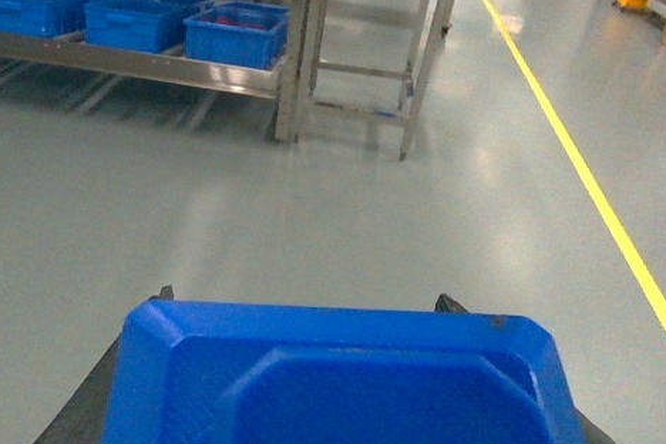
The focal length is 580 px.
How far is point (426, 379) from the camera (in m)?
0.061
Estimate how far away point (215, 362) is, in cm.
6.5
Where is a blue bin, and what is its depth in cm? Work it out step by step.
Location: (384, 400)
Opposite edges: (108, 410), (575, 410)
Size in pixels = 575 - 108 = 467 px
Real size ≈ 5.3 cm
Distance = focal length · real size / size in pixels = 580 · 5.3 / 467 = 6.6 cm
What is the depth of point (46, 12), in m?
2.311
